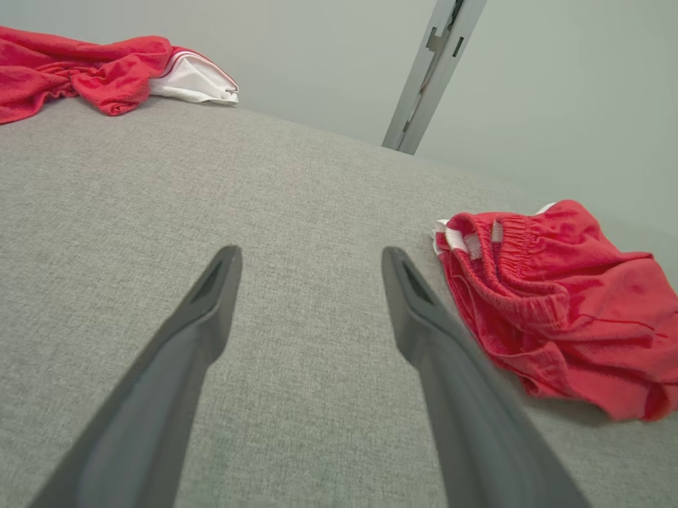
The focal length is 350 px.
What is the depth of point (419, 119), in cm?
72.8
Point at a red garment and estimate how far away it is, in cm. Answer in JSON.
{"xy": [569, 305], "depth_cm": 19.1}
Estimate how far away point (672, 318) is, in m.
0.205
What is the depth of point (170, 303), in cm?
19.3
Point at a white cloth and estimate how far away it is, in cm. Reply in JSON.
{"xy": [194, 81], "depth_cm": 42.8}
